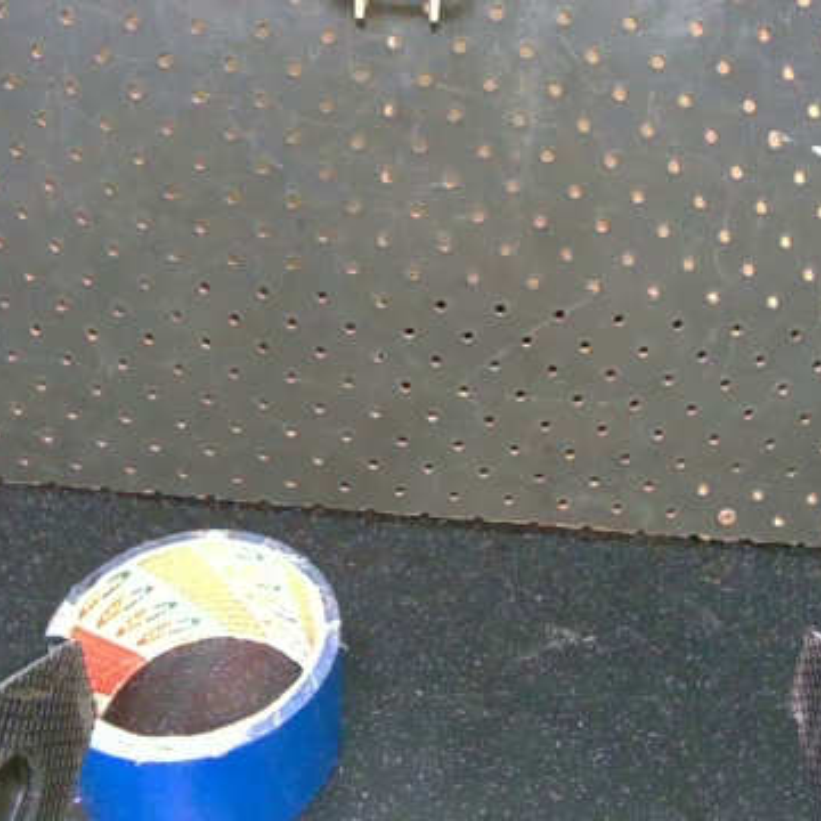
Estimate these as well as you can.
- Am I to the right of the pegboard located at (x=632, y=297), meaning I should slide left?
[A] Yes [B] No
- [B]
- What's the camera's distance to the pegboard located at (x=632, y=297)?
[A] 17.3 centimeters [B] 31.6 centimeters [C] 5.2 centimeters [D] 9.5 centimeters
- [B]
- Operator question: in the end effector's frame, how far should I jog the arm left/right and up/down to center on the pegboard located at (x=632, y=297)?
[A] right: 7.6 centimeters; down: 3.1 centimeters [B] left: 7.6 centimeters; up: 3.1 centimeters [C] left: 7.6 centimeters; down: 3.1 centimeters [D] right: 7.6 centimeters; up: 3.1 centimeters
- [A]
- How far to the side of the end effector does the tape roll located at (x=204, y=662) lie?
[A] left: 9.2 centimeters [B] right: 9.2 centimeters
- [A]
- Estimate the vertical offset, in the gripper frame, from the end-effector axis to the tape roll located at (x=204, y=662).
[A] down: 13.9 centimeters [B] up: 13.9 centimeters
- [A]
